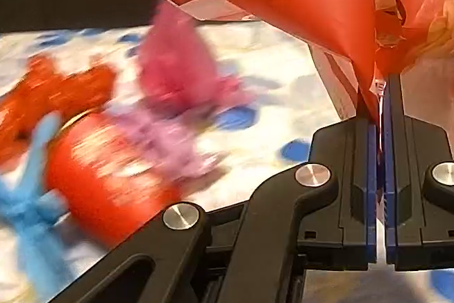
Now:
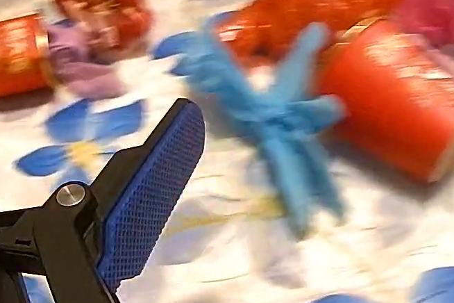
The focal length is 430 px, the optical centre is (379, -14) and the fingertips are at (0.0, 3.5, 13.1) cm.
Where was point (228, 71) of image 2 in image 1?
out of view
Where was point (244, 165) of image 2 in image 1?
[14, 254]
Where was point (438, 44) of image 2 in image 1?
[178, 112]
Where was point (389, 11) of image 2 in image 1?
[109, 96]
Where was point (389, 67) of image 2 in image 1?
[90, 167]
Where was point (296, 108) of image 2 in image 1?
[32, 204]
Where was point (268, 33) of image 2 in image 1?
[23, 123]
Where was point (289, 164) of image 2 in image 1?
[33, 255]
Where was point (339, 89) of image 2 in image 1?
[59, 185]
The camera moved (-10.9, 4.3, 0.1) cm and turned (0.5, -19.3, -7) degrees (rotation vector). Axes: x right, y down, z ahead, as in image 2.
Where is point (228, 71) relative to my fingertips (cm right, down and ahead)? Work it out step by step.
In image 1: out of view, so can't triangulate
Estimated depth ≈ 24.2 cm
Right of the camera ≈ -9.0 cm
Down from the camera ≈ 5.0 cm
From the fingertips = (right, down, depth) - fingertips = (-9.0, 5.0, 24.2) - (0.0, 3.5, 13.1) = (-9.0, 1.5, 11.1) cm
Would the fingertips close on that exact spot? no
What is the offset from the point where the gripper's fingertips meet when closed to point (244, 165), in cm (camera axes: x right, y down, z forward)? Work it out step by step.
In image 1: (14, 254)
Lens distortion: too large to triangulate
Estimated depth ≈ 22.3 cm
Right of the camera ≈ -7.7 cm
Down from the camera ≈ 10.3 cm
From the fingertips = (right, down, depth) - fingertips = (-7.7, 10.3, 22.3) - (0.0, 3.5, 13.1) = (-7.7, 6.8, 9.2) cm
Would the fingertips close on that exact spot? no
